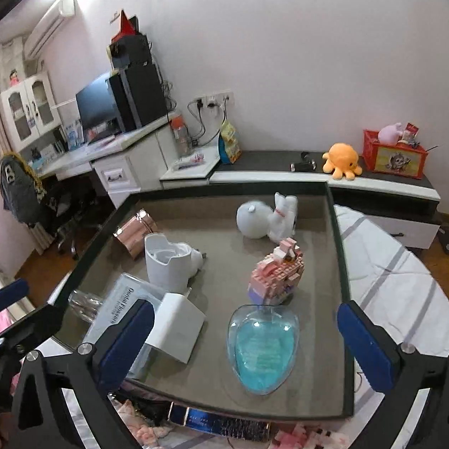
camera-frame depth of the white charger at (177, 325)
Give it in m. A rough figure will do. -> The camera is 0.16 m from the white charger at (177, 325).
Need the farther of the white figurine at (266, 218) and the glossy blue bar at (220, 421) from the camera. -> The white figurine is the more distant one.
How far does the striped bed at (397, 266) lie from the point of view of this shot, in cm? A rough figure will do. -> Close to 20 cm.
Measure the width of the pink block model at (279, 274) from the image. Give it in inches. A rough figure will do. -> That'd be about 2 in.
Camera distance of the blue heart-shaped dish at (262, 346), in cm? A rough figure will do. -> Its depth is about 16 cm.
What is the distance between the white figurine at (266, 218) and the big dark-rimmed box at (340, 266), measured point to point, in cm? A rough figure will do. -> Somewhere around 10 cm.
